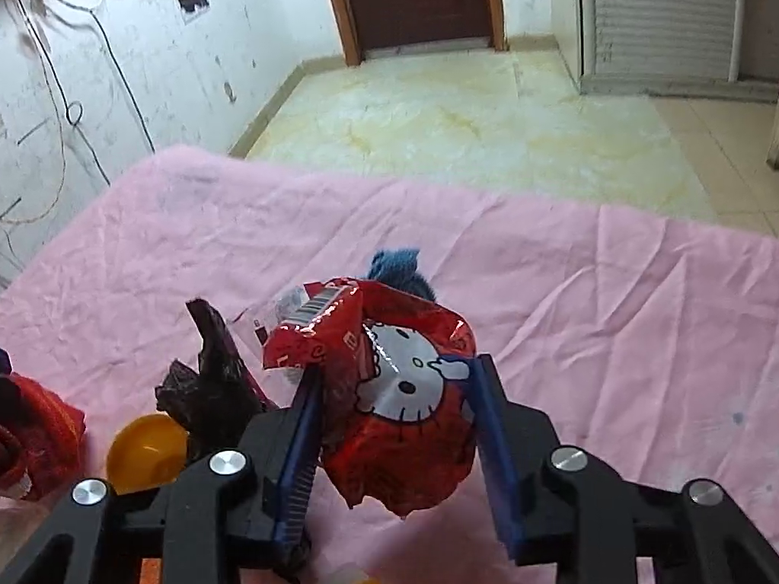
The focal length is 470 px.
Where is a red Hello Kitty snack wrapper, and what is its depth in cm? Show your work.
Pixel: (386, 349)
Edge pixels: (329, 281), (451, 492)
Apparent span = sqrt((451 - 329)^2 + (492 - 281)^2) = 244 px
Physical span ≈ 6.2 cm
Distance from the camera = focal length * physical span / apparent span = 470 * 6.2 / 244 = 11.9 cm
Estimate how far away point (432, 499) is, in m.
0.106
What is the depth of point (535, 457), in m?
0.079
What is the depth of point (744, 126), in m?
1.491
